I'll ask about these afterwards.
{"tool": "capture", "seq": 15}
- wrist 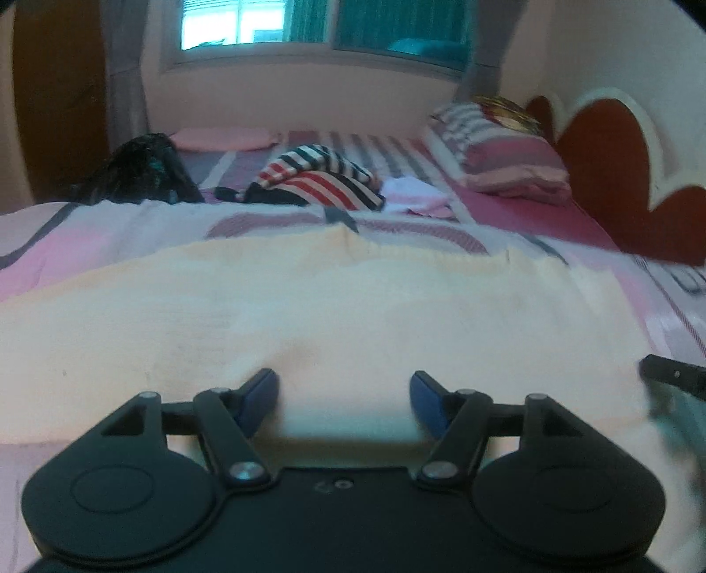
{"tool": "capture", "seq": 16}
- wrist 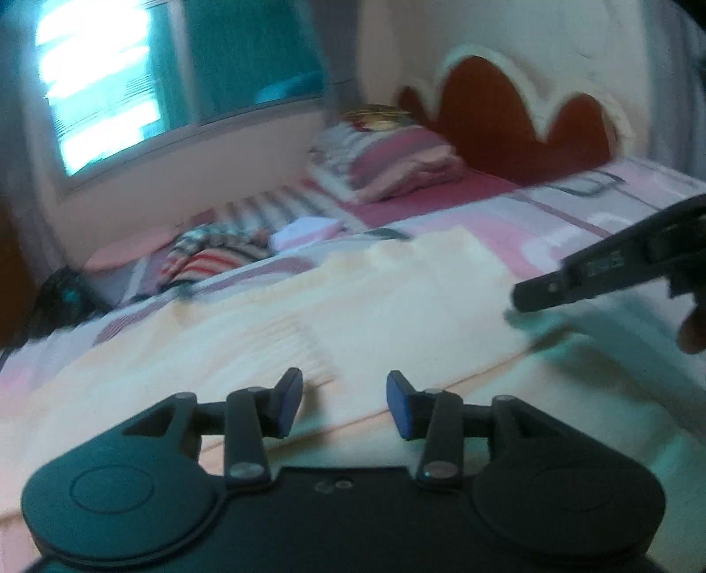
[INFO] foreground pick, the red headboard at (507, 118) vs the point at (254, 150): red headboard at (507, 118)
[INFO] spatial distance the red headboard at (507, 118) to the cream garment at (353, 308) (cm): 132.0
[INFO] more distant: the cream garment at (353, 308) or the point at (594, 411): cream garment at (353, 308)
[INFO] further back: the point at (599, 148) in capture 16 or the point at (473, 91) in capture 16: point at (473, 91) in capture 16
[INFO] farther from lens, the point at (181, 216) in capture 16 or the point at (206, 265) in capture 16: point at (181, 216) in capture 16
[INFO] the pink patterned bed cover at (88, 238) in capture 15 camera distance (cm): 23.7
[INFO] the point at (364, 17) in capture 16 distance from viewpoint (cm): 142.3
